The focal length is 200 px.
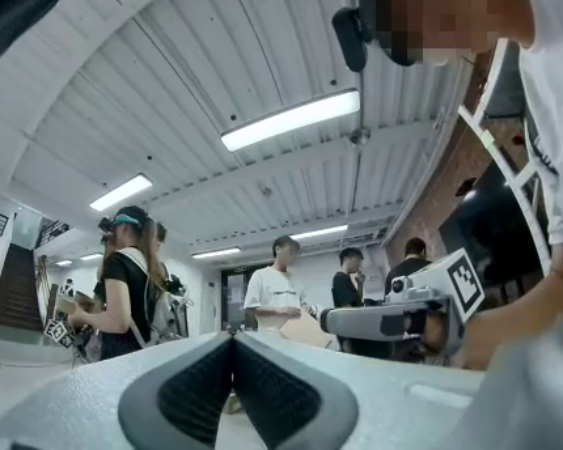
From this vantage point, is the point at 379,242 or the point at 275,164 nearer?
the point at 275,164

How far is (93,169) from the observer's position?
6.276ft

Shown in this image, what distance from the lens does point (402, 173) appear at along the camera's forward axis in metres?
3.272

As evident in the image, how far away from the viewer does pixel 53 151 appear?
1.397 metres

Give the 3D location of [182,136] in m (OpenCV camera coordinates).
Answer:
(-1.066, -1.031, 1.953)

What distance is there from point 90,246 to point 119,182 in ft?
10.360

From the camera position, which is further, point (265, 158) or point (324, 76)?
point (265, 158)

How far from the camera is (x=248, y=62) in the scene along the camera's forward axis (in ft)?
4.750

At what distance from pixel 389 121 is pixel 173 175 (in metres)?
2.886

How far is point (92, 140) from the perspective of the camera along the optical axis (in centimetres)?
156.5

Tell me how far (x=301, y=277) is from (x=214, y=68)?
14.310 ft

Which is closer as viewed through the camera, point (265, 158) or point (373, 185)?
point (265, 158)

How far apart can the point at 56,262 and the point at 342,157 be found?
783.3 centimetres

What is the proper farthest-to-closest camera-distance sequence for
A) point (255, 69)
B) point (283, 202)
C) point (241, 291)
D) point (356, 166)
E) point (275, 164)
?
1. point (241, 291)
2. point (283, 202)
3. point (356, 166)
4. point (275, 164)
5. point (255, 69)

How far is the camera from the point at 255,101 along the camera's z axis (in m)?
1.801

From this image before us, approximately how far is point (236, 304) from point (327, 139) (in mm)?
4026

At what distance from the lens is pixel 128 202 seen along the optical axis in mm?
2733

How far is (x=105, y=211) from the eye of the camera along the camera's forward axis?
9.123 ft

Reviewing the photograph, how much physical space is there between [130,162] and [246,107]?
65.41 inches

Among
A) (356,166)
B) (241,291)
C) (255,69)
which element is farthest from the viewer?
(241,291)

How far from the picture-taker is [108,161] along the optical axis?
1897mm

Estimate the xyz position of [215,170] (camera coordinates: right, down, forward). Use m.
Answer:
(-0.877, -0.761, 2.558)

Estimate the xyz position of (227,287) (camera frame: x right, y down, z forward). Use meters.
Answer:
(-1.317, 1.566, 4.653)
